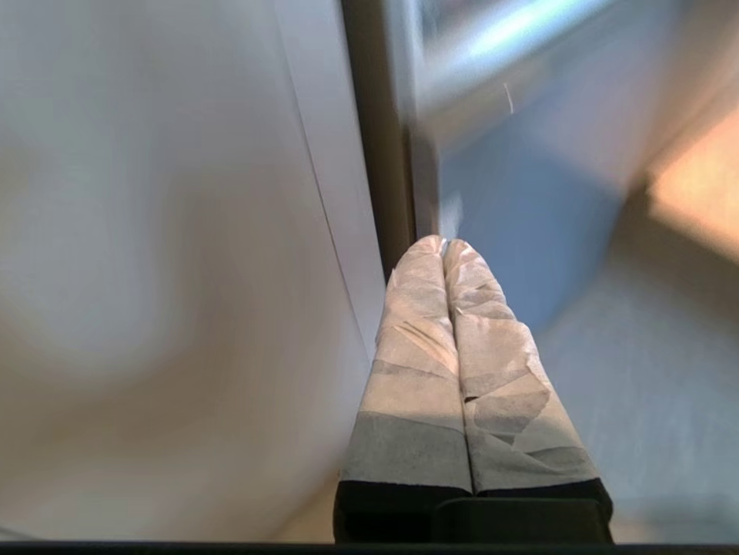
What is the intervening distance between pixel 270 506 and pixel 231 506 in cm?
12.1

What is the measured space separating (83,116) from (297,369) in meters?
0.46

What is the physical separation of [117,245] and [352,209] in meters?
0.27

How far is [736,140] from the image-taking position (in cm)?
158.0

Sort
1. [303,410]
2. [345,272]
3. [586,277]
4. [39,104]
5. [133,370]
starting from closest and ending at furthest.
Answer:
[39,104], [133,370], [345,272], [303,410], [586,277]

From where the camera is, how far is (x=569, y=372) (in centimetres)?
119.3

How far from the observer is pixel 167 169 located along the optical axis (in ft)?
1.41

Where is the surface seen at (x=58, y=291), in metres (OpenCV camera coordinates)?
(-0.253, 0.012, 0.426)

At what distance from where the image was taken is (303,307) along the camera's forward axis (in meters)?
0.67

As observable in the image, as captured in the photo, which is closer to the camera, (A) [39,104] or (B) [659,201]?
(A) [39,104]

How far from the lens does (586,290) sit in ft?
4.35

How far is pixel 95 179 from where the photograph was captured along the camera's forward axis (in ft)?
1.30

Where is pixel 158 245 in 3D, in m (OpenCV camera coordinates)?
(-0.189, -0.029, 0.465)

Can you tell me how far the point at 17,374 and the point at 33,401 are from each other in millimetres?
41

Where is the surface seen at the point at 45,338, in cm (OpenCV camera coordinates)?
(-27.4, 5.2, 44.2)

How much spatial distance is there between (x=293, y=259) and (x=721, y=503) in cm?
101.3

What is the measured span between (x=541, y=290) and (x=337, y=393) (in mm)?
504

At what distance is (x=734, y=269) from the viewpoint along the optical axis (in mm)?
1308

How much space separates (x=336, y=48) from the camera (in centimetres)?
47.8

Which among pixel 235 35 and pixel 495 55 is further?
pixel 495 55

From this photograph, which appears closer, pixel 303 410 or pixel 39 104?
pixel 39 104

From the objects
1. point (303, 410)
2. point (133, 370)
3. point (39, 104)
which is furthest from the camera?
point (303, 410)

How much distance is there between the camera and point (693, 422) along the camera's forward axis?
1088 mm
